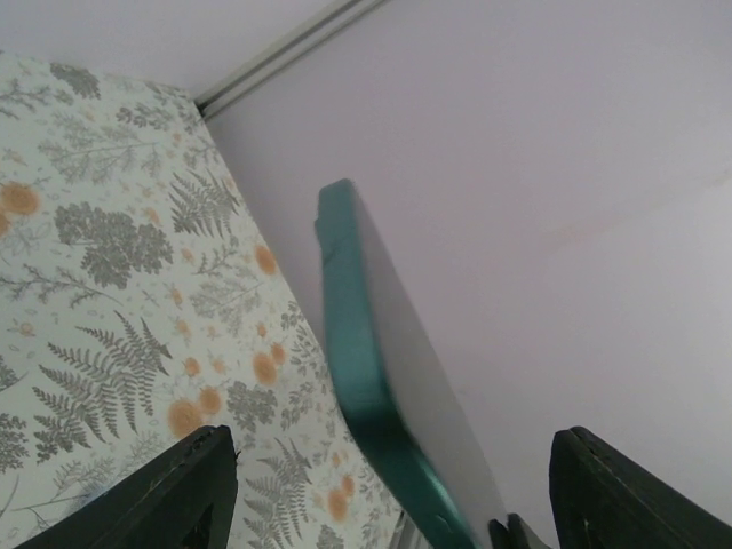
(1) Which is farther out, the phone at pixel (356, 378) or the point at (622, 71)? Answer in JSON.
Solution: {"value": "point at (622, 71)"}
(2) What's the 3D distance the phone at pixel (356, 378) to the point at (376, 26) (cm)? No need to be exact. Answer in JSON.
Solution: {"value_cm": 72}
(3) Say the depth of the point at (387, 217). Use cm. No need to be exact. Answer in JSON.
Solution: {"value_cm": 74}
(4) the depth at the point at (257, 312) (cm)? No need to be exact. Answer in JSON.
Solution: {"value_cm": 65}
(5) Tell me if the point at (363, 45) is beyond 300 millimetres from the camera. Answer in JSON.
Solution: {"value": true}
